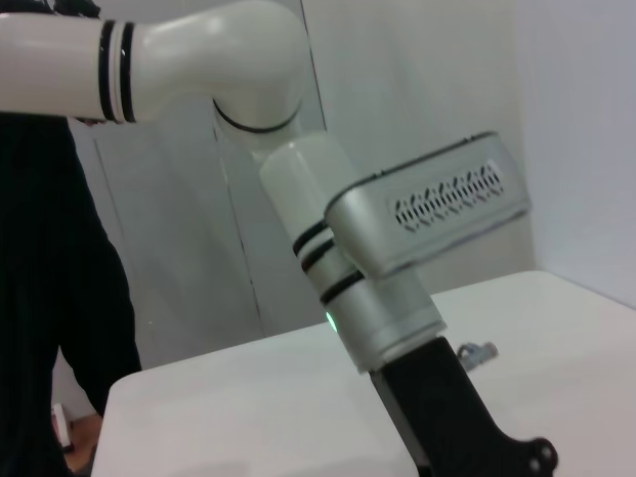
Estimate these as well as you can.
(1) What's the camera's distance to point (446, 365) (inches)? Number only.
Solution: 13.3
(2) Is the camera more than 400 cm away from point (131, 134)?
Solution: no
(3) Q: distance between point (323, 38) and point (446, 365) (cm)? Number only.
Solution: 156.0
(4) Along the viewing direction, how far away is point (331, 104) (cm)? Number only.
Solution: 183.3
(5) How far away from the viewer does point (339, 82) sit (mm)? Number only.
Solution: 1721
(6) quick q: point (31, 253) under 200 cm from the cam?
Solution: yes
